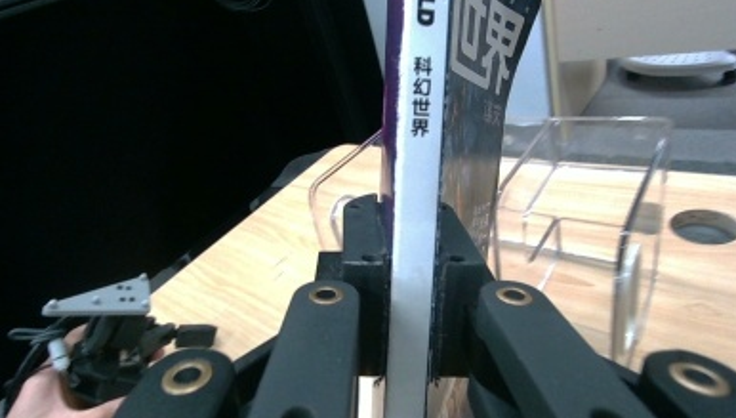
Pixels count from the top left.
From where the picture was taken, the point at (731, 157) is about 1.30 m away.
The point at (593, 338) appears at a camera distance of 0.33 m.
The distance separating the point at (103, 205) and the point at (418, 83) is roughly 1.45 m.
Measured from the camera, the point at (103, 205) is 1.26 m away.
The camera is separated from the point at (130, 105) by 1.28 m.
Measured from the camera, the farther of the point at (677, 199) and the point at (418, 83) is the point at (677, 199).
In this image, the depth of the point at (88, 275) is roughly 1.25 m.
